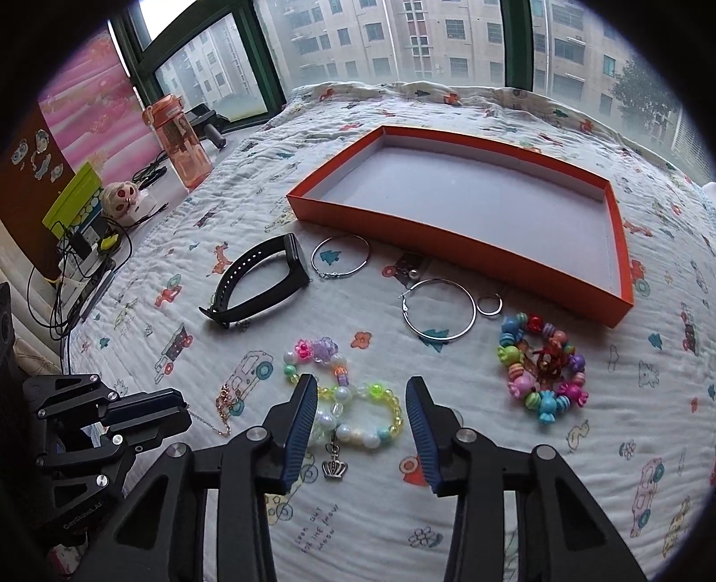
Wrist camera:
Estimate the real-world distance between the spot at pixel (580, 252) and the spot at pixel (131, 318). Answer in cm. About 46.1 cm, straight-line.
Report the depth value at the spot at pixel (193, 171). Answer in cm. Roughly 42.7 cm.
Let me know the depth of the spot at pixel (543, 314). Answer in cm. The camera is 15.8 cm from the spot at pixel (543, 314).
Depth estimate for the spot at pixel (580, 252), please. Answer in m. It's 0.175 m away.
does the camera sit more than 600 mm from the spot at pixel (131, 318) no
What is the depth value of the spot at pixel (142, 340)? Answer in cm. The camera is 21.5 cm from the spot at pixel (142, 340).
